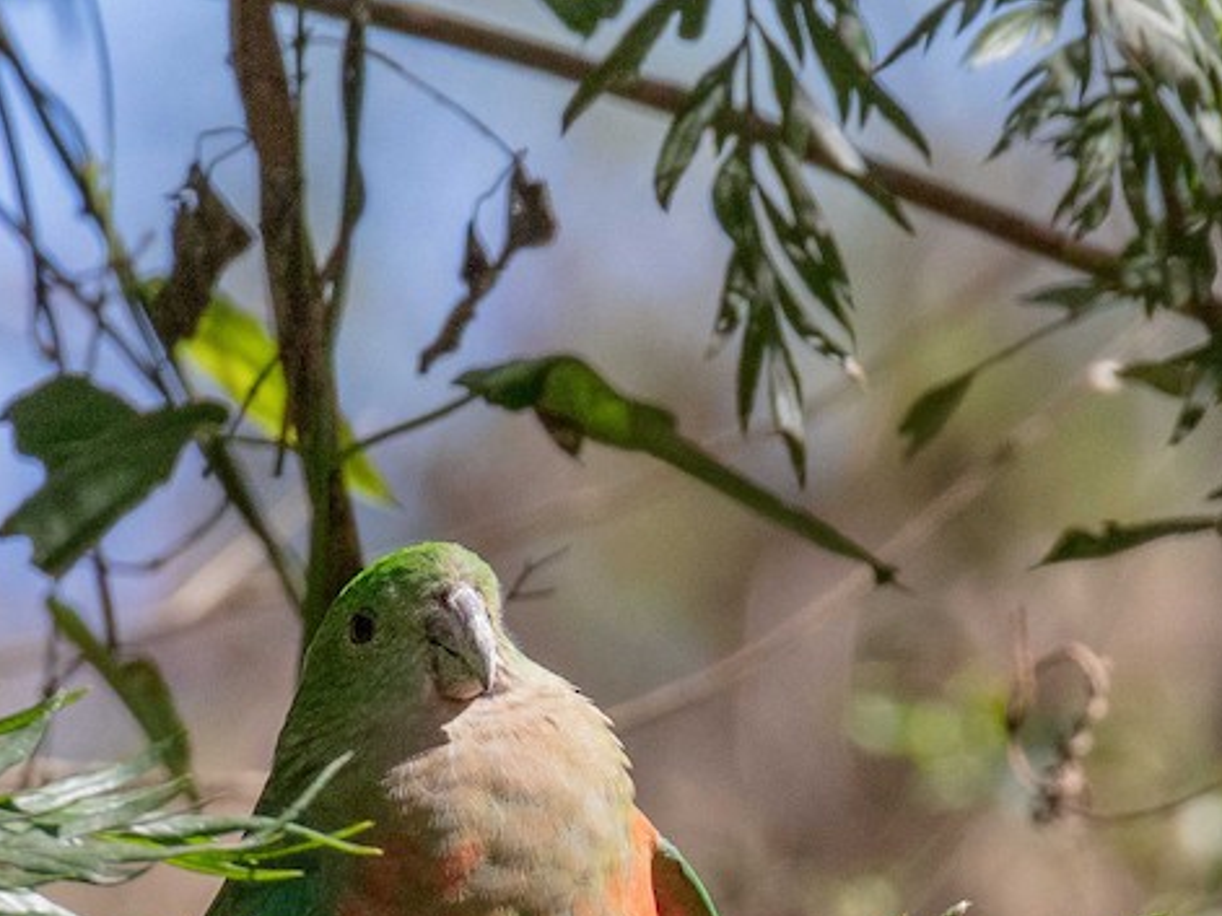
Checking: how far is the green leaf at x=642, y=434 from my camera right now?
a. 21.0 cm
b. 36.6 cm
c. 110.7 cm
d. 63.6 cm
c
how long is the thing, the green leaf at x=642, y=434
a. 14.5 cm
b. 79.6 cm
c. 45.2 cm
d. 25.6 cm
a
